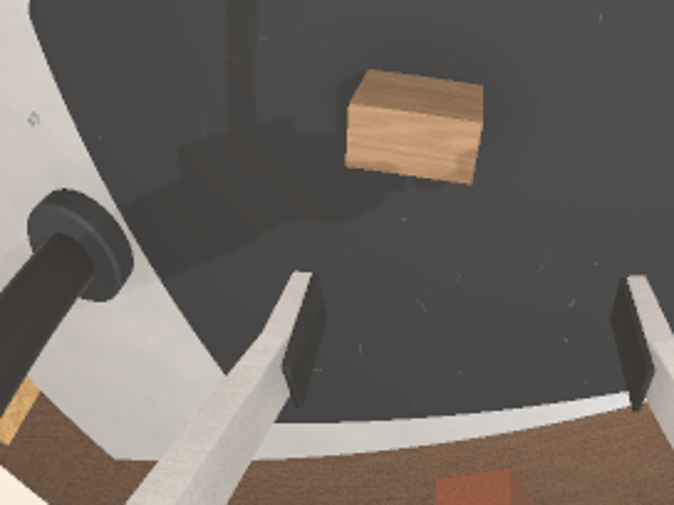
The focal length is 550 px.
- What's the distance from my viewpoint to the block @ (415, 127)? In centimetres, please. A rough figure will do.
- It's about 23 centimeters away.
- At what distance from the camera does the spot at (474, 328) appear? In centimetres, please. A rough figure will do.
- The spot at (474, 328) sits about 36 centimeters away.
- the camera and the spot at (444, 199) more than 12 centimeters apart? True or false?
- True.
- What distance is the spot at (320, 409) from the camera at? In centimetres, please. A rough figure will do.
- The depth is 46 centimeters.
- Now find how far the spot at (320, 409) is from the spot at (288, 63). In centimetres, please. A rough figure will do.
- Just about 30 centimeters.
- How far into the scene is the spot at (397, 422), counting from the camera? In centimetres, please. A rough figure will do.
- Looks like 45 centimeters.
